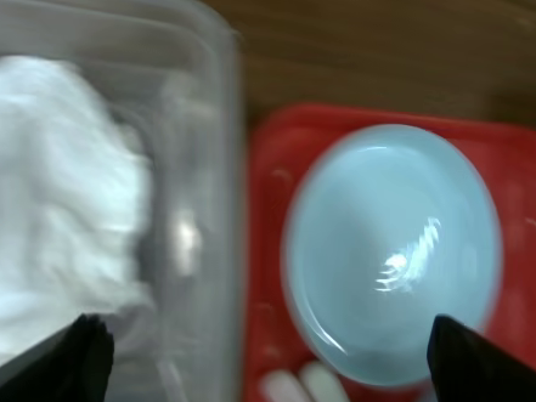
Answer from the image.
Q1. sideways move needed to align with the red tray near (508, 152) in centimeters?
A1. 21.1 cm to the right.

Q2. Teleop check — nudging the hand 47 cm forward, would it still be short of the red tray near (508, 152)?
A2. Nope.

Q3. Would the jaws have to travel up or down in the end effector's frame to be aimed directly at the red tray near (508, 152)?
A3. Down.

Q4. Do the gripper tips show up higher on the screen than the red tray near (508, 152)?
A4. Nope.

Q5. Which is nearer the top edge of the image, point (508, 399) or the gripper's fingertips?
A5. The gripper's fingertips.

